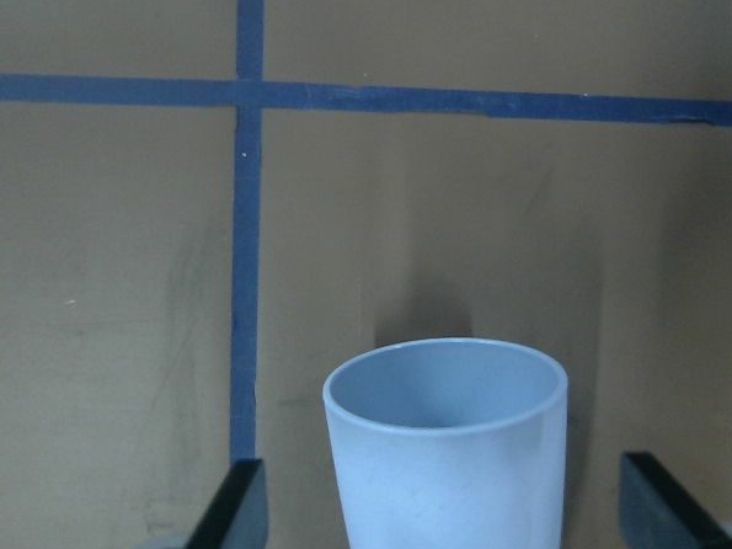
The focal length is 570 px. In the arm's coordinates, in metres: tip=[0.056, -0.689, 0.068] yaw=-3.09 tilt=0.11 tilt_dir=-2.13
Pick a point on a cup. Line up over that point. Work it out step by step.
Cup: pixel (445, 458)
Going straight down, the gripper lands at: (438, 467)
Gap right in the image ≈ 0.001 m
Gap up in the image ≈ 0.005 m
Image right, in the arm's axes = (cos(yaw), sin(yaw)) = (cos(-3.09), sin(-3.09)) = (-0.999, -0.052)
Image up, in the arm's axes = (-sin(yaw), cos(yaw)) = (0.052, -0.999)
Move = gap right · image right + gap up · image up = 0.001 · (-0.999, -0.052) + 0.005 · (0.052, -0.999) = (-0.001, -0.005) m
Target = tip + move = (0.056, -0.689) + (-0.001, -0.005) = (0.055, -0.694) m
Distance to move = √((-0.001)² + (-0.005)²) = 0.005 m
Lined up to begin with (within 0.02 m)? 0.005 < 0.02, so yes
